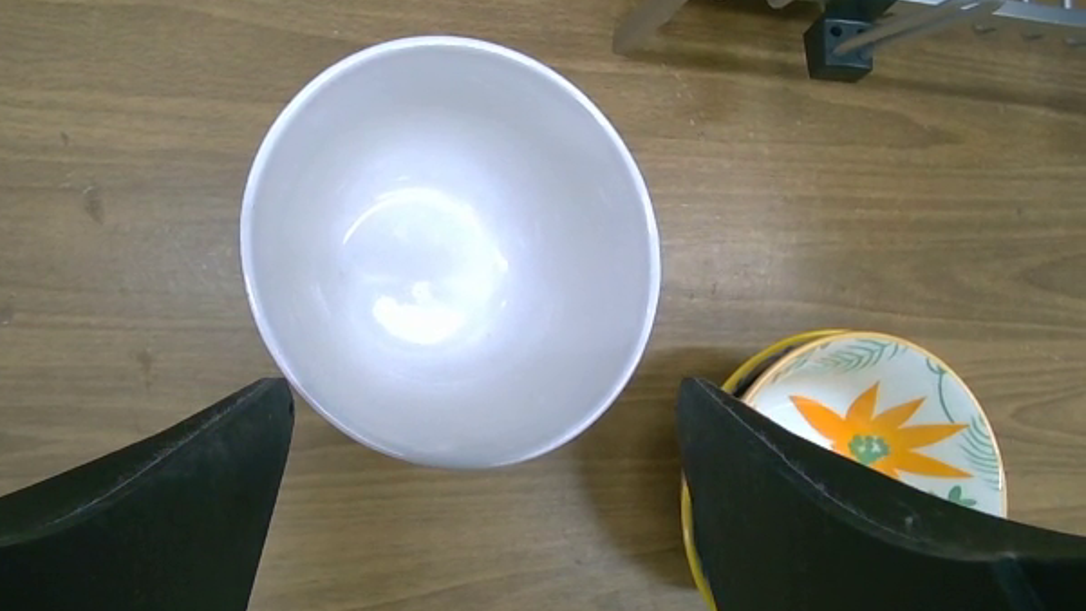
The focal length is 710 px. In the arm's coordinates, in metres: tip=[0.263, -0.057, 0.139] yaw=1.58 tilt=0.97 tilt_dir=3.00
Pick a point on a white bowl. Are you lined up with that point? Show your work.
White bowl: pixel (454, 252)
Going straight down, the gripper lands at: (438, 386)
Error right in the picture ~ 0.006 m
Error up in the picture ~ 0.046 m
Picture right, in the arm's axes = (cos(yaw), sin(yaw)) = (cos(1.58), sin(1.58)) = (-0.009, 1.000)
Picture up, in the arm's axes = (-sin(yaw), cos(yaw)) = (-1.000, -0.009)
Move = error right * picture right + error up * picture up = 0.006 * (-0.009, 1.000) + 0.046 * (-1.000, -0.009) = (-0.046, 0.006) m
New position = tip + move = (0.263, -0.057) + (-0.046, 0.006) = (0.217, -0.051) m
Distance to move = sqrt((-0.046)**2 + 0.006**2) = 0.046 m
Lined up (within 0.02 m)? 0.046 >= 0.02, so no
